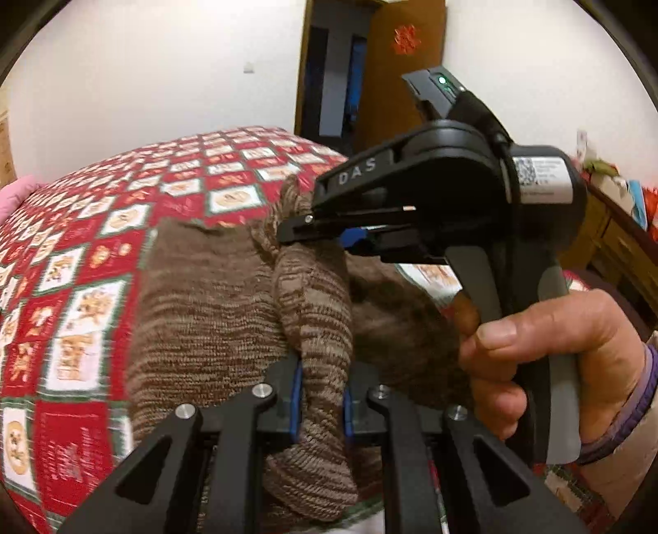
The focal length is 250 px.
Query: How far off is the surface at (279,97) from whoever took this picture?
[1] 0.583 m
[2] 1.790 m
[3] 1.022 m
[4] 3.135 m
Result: [2]
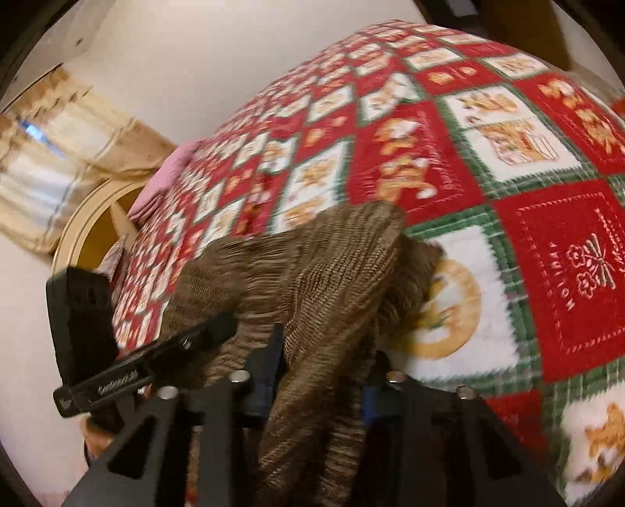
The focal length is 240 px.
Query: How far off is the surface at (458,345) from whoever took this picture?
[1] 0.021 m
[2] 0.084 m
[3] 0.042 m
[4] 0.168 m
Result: [2]
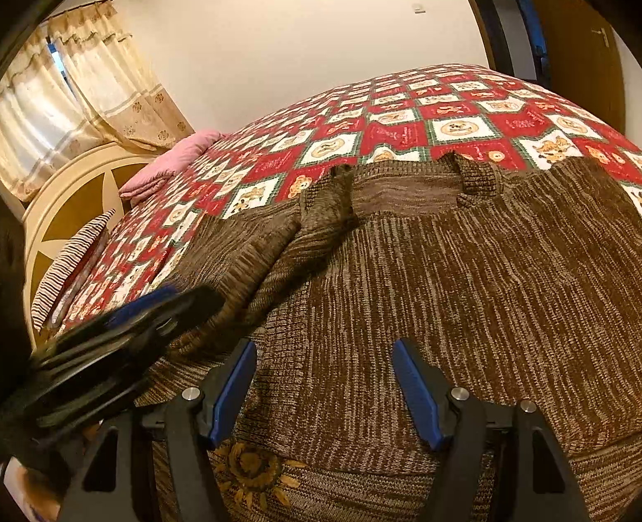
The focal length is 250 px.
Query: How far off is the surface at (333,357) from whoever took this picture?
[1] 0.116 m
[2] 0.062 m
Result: [1]
